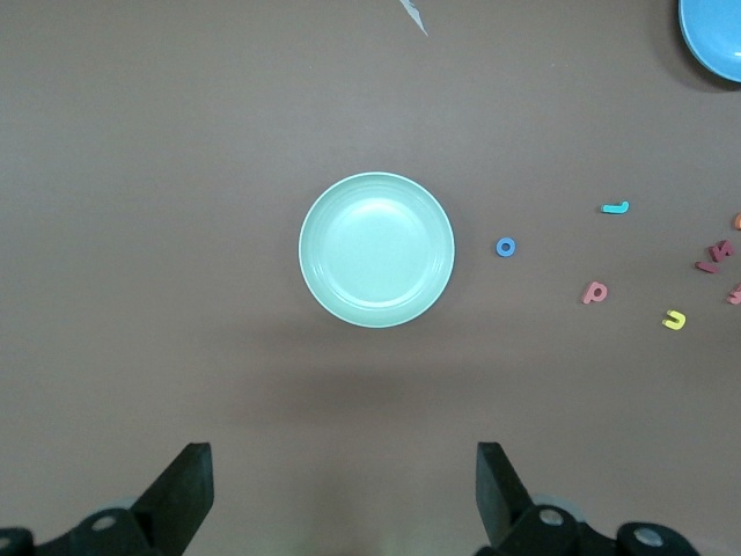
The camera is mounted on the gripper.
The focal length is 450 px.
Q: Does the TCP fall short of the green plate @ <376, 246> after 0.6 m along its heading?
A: no
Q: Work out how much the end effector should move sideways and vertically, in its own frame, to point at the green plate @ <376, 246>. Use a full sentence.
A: The sideways and vertical offset from the gripper's axis to the green plate @ <376, 246> is 13 mm to the right and 73 mm up.
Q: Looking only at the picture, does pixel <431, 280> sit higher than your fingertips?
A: Yes.
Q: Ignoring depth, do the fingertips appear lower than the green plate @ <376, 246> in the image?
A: Yes.
